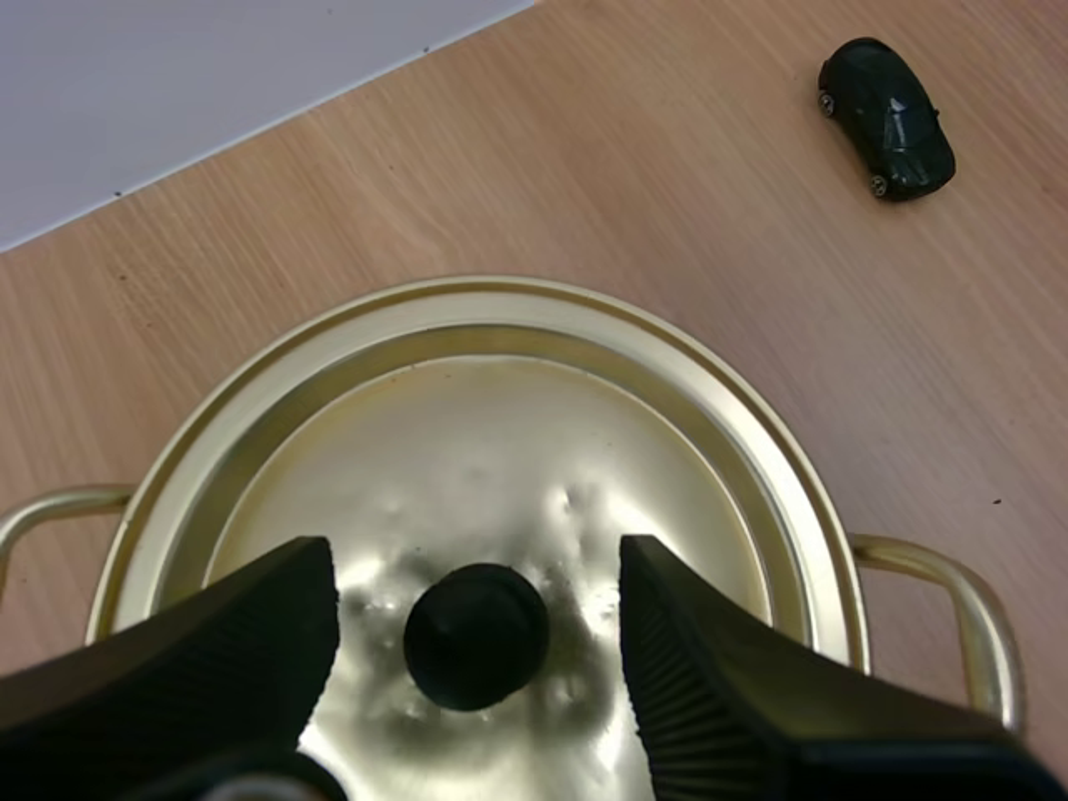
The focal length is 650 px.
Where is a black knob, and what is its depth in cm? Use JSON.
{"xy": [476, 633], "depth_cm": 11.5}
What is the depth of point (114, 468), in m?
0.228
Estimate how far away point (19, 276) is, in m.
0.248
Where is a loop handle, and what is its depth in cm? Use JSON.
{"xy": [960, 601], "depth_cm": 12.8}
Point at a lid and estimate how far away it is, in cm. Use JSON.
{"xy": [501, 416], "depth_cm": 16.1}
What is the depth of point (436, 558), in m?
0.145
